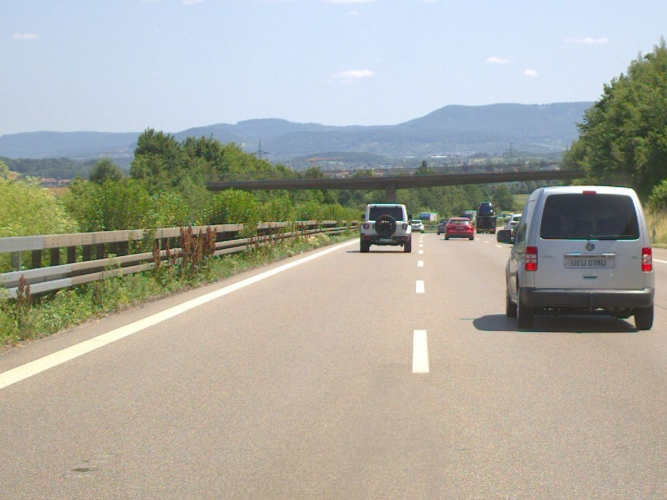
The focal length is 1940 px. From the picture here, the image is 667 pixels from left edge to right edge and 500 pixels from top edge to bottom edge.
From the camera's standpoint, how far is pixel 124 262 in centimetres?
2953

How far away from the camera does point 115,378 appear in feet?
55.9

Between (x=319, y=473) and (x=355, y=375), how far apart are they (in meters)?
6.34

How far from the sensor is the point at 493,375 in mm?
17546

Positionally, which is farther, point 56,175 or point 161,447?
point 56,175

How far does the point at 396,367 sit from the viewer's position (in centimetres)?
1825

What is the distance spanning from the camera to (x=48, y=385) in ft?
53.6

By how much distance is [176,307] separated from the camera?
28267 mm

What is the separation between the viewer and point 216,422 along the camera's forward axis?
44.6ft

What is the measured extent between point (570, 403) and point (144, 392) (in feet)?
11.2

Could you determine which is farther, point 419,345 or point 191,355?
point 419,345

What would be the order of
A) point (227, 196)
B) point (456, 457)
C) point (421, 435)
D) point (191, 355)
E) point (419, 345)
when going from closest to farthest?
point (456, 457) → point (421, 435) → point (191, 355) → point (419, 345) → point (227, 196)

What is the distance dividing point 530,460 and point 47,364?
314 inches

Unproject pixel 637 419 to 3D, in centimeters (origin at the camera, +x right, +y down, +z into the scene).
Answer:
(222, 123, 1406)

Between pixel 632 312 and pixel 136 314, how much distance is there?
7.26m

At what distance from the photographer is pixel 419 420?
13752 millimetres

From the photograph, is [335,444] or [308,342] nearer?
[335,444]

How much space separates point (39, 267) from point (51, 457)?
45.5 feet

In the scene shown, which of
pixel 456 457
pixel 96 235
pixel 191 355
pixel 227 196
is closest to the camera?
pixel 456 457

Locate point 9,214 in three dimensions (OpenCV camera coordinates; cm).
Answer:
(-426, -47, 2559)

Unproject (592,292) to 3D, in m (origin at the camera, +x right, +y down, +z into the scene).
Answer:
(3.04, 0.49, 22.65)

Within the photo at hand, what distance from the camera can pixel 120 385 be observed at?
16.5m

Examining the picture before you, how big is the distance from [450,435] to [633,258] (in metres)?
10.1
